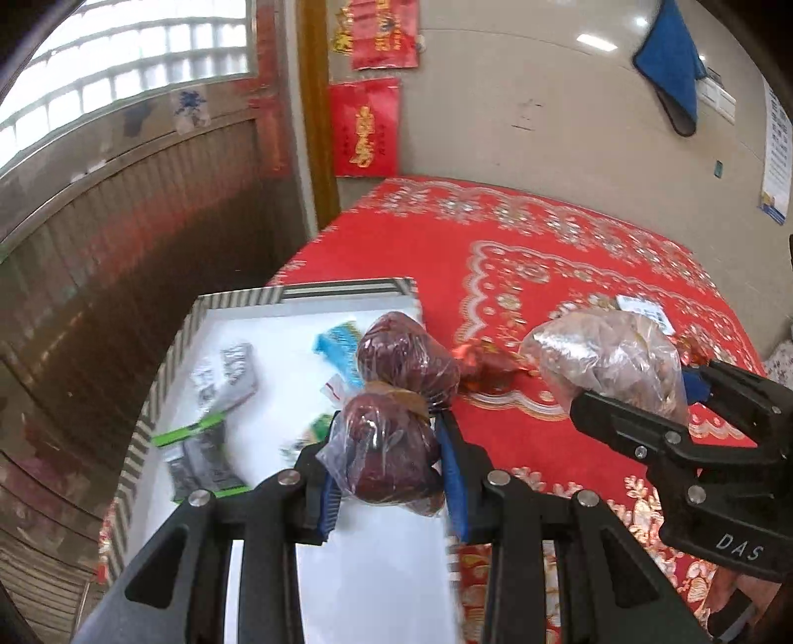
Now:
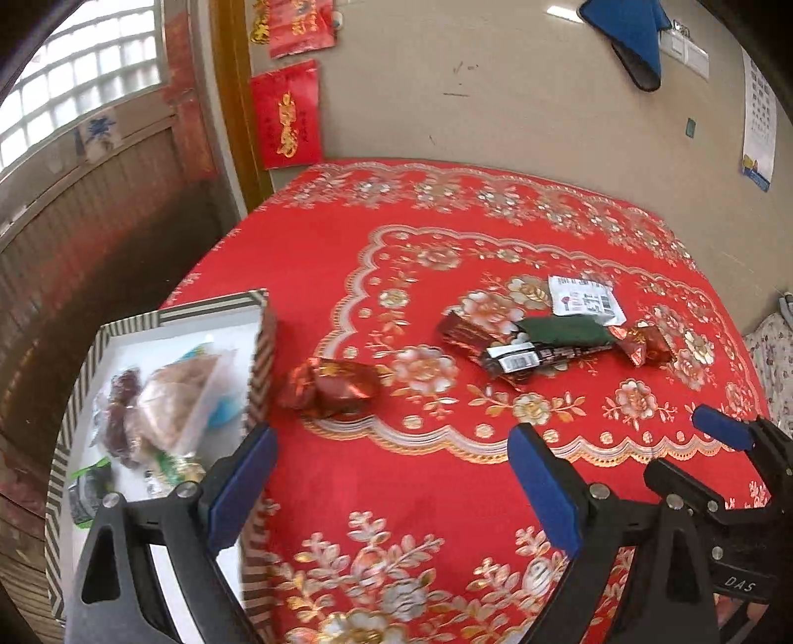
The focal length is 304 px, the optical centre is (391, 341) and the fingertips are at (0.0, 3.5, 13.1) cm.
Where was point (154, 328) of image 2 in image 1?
[272, 304]
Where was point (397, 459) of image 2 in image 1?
[543, 424]
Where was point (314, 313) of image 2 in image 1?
[443, 307]
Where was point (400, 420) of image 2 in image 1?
[537, 395]
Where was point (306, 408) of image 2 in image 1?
[472, 380]
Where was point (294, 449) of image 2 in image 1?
[459, 415]
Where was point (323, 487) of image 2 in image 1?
[490, 445]
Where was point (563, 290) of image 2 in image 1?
[629, 306]
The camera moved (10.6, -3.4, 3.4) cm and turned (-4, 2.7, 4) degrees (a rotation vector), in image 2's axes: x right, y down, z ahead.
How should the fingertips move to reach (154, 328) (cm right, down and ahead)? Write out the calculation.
Same point in image 1: (272, 304)
Lens distortion: too large to triangulate
Depth ≈ 23.9 cm
Right of the camera ≈ -24.0 cm
Down from the camera ≈ -1.3 cm
From the fingertips = (right, down, depth) - fingertips = (-24.0, -1.3, 23.9) - (0.0, 3.5, 13.1) = (-24.0, -4.8, 10.8) cm
Between the fingers? no
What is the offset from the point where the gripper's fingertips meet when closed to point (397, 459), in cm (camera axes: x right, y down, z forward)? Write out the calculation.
Same point in image 1: (543, 424)
Lens distortion: too large to triangulate
Depth ≈ 18.4 cm
Right of the camera ≈ 0.4 cm
Down from the camera ≈ 7.5 cm
From the fingertips = (right, down, depth) - fingertips = (0.4, 7.5, 18.4) - (0.0, 3.5, 13.1) = (0.4, 4.0, 5.3) cm
Between the fingers? no
